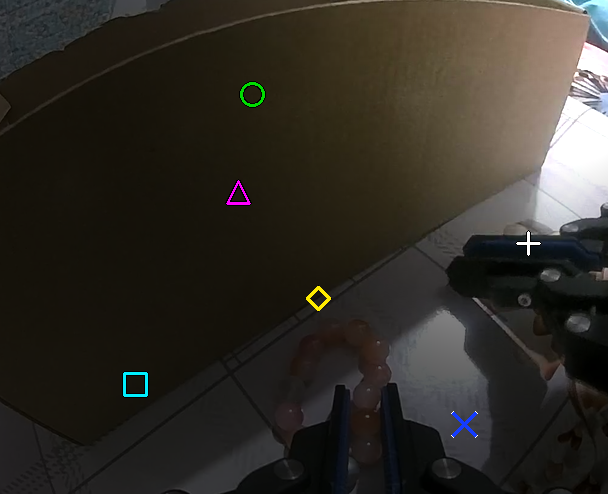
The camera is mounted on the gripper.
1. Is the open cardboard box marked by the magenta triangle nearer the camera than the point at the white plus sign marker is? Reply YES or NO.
YES
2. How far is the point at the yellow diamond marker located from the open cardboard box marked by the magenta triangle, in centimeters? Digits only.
7.1
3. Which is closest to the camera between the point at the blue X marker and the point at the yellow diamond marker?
point at the blue X marker
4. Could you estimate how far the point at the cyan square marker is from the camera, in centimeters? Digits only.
11.5
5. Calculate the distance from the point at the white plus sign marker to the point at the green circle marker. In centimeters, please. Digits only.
10.8
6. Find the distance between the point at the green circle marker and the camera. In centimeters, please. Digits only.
7.9
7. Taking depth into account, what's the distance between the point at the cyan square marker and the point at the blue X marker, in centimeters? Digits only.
11.7
